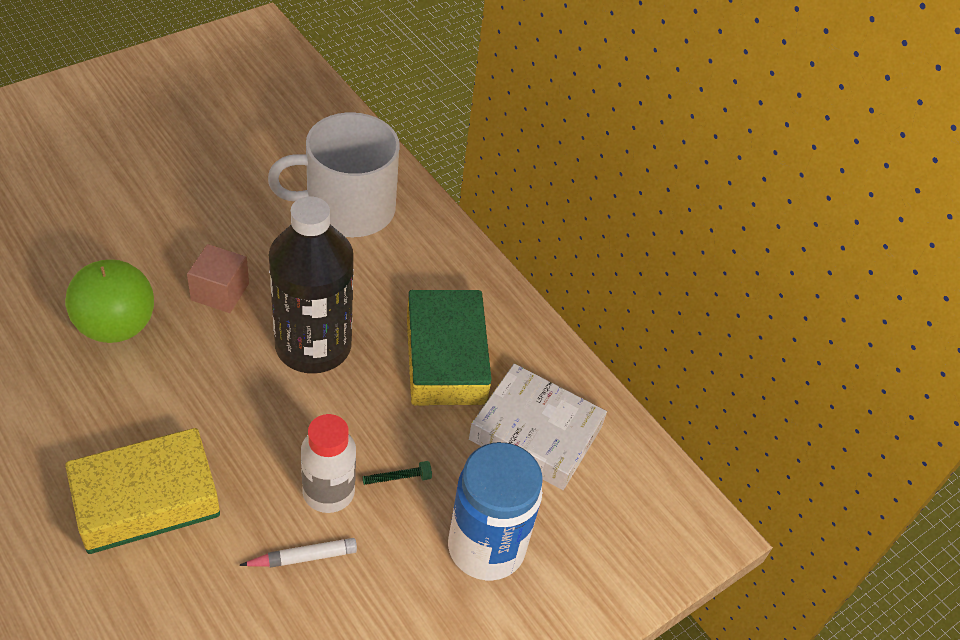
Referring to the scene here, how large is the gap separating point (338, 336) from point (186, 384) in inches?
5.37

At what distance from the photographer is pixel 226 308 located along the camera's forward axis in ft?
3.25

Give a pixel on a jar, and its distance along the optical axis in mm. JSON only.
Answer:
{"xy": [495, 510], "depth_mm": 773}

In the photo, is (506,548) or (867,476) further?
(867,476)

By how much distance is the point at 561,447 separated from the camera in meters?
0.91

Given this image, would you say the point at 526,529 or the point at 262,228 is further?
the point at 262,228

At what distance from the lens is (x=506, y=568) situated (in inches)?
33.15

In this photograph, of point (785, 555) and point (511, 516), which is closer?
point (511, 516)

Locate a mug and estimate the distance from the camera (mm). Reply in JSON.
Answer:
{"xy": [353, 154], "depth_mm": 1096}

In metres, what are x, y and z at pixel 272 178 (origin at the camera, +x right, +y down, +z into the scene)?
(-0.194, -0.132, 1.035)

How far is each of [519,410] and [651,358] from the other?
64.7 centimetres

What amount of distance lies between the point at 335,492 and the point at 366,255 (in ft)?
0.91

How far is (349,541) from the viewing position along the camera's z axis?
854 millimetres

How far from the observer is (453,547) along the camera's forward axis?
0.85 meters

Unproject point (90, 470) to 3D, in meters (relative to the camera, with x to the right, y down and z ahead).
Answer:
(-0.297, 0.115, 0.844)

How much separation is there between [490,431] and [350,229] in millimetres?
266

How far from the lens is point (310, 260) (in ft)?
2.84

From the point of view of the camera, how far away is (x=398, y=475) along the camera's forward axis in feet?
2.94

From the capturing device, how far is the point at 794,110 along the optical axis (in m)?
1.14
